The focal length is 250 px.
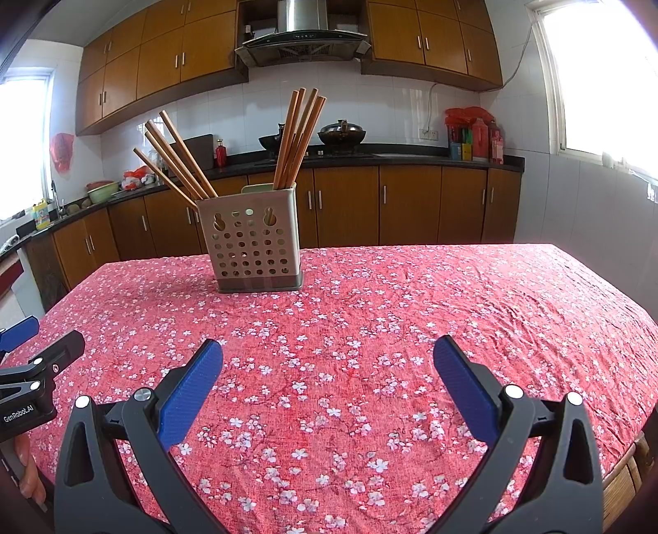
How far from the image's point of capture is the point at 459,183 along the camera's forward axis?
4.729 ft

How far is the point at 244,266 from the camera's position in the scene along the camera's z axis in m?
0.35

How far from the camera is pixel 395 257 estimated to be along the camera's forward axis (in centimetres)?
45.3

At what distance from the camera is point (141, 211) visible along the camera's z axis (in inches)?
52.95

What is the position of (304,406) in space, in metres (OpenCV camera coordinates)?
(-0.020, 0.116, 0.189)

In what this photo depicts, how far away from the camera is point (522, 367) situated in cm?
19.0

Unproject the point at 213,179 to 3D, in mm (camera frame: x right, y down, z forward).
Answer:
(-677, -518, 1331)

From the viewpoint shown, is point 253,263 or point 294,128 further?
point 253,263

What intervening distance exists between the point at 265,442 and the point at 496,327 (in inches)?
10.88

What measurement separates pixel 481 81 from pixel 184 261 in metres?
2.27

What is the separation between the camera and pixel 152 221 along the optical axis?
138.2cm

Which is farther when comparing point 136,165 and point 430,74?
point 136,165

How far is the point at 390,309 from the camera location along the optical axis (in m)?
0.31

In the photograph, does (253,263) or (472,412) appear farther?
(253,263)

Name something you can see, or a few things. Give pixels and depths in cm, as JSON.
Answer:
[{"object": "red floral cloth", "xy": [370, 328], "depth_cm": 27.9}]

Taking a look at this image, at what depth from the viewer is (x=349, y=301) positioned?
0.33 metres

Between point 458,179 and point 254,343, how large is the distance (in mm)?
1627

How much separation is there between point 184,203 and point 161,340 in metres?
1.40
